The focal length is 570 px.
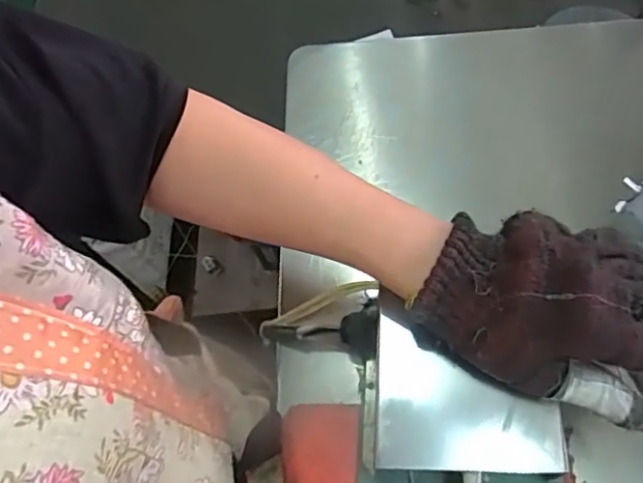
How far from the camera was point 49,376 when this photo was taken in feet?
0.695

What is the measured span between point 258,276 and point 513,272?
3.250 feet

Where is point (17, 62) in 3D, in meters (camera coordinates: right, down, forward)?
(-0.133, -0.081, 0.266)

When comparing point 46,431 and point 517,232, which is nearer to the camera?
point 46,431

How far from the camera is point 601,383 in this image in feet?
1.015

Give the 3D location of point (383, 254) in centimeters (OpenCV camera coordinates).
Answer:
(3.8, 0.6, 33.0)

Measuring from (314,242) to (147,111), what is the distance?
0.404 ft

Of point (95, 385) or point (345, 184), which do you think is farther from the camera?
point (345, 184)

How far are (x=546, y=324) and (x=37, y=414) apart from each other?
22.9 cm

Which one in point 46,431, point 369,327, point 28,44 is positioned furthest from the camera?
point 369,327

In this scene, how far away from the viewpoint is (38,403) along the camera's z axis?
20.6cm

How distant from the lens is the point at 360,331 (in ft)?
1.416

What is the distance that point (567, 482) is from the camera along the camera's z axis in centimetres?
39.8

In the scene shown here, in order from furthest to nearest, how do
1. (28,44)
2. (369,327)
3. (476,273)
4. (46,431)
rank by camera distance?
(369,327), (476,273), (28,44), (46,431)

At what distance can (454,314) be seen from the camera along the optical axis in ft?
1.037

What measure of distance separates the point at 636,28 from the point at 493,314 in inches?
17.31

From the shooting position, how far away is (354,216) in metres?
0.333

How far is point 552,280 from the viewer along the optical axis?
0.302 m

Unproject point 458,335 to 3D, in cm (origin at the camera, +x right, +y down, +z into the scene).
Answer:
(7.8, 5.1, 31.9)

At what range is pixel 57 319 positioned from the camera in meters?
0.223

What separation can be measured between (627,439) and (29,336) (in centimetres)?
55.5

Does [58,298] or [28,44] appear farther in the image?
[28,44]

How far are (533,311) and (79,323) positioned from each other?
0.212 m
